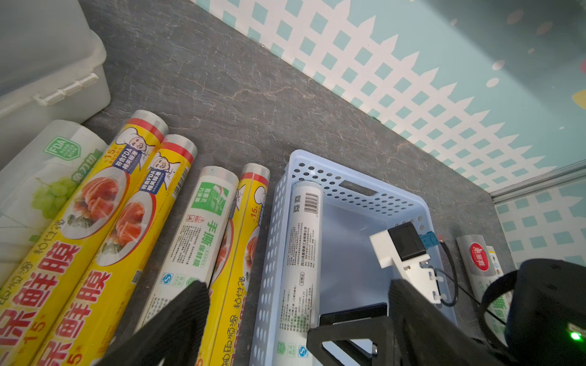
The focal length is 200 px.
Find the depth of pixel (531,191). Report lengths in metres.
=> 0.639
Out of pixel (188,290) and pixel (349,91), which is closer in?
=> pixel (188,290)
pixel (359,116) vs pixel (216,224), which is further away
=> pixel (359,116)
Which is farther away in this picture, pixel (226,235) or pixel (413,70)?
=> pixel (413,70)
